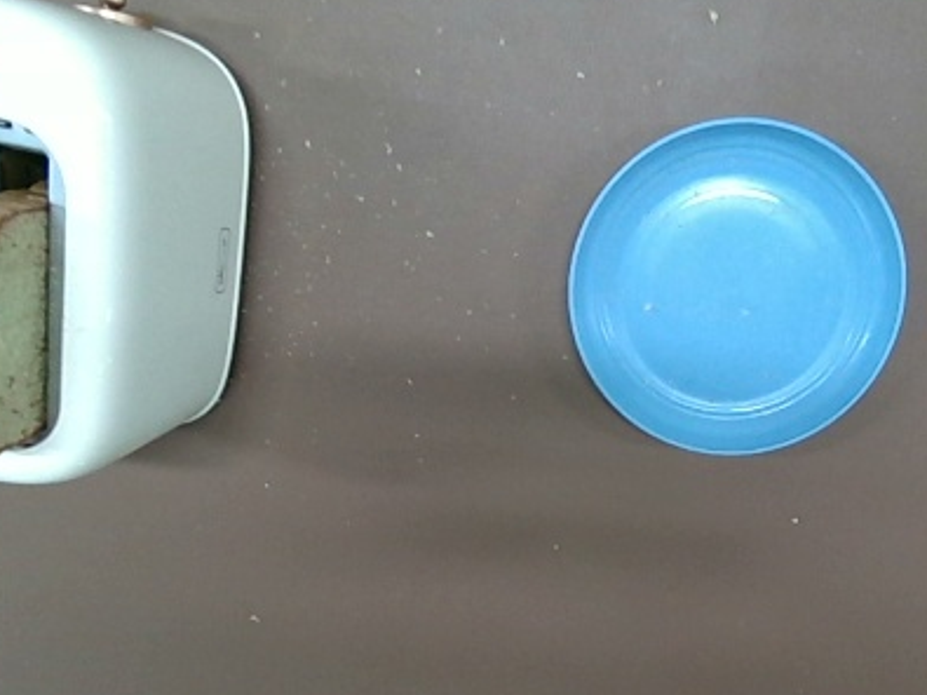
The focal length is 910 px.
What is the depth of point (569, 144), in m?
0.538
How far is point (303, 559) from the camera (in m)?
0.625
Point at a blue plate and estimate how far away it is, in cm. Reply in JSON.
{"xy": [740, 252], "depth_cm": 54.7}
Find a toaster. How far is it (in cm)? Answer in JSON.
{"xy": [19, 90], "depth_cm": 38.4}
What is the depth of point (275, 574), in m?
0.629
